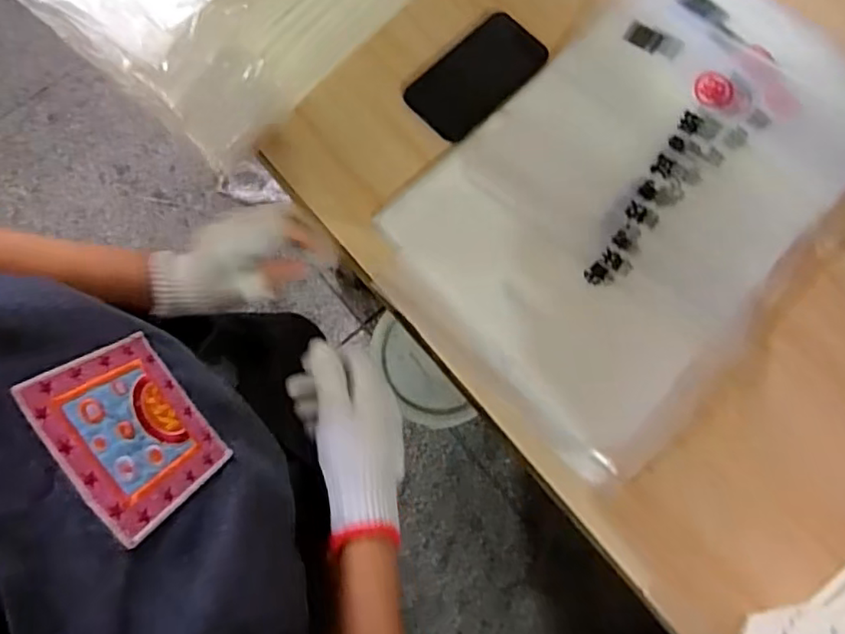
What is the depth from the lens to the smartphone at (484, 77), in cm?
62.6
